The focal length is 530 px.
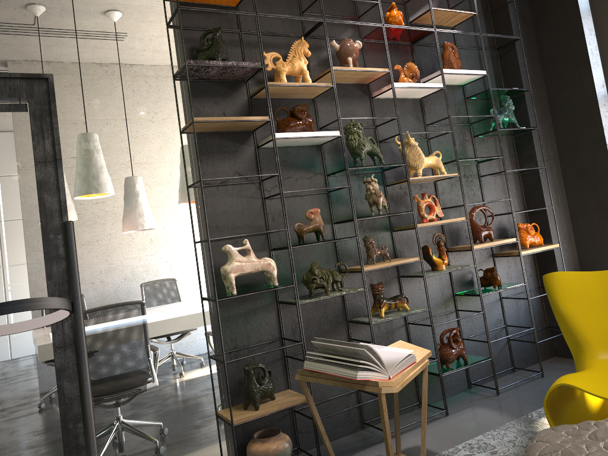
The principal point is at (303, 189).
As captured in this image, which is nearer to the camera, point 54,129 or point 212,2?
point 54,129

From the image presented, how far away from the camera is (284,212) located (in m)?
3.16

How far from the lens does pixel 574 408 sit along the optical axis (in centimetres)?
290

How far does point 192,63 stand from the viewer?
3.03m

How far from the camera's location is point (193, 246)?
3207 millimetres

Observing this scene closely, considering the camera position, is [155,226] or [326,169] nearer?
[155,226]

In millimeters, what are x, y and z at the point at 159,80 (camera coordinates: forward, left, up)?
(3258, 897, 679)

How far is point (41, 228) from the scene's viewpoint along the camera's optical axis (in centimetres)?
285

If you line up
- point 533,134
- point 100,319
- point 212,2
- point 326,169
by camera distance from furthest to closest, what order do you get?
point 533,134, point 326,169, point 212,2, point 100,319

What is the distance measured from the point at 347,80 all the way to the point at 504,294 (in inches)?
86.4

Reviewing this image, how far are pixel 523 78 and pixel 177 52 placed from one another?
2975 mm

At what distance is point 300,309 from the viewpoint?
135 inches

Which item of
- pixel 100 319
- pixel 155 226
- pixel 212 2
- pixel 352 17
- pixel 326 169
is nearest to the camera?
pixel 100 319

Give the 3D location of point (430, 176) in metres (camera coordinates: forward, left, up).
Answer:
(3.77, -0.91, 0.10)

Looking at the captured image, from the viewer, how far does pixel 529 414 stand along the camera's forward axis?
10.9 feet

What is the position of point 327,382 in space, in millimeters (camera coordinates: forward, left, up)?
(2731, -122, -1002)

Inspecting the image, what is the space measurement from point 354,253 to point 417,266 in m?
0.57

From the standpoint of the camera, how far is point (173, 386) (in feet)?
9.94

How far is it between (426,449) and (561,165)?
9.19ft

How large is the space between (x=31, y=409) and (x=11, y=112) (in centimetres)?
157

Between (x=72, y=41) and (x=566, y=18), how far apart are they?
12.8 feet

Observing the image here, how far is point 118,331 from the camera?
2.93 metres

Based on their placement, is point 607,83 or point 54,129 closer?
point 54,129
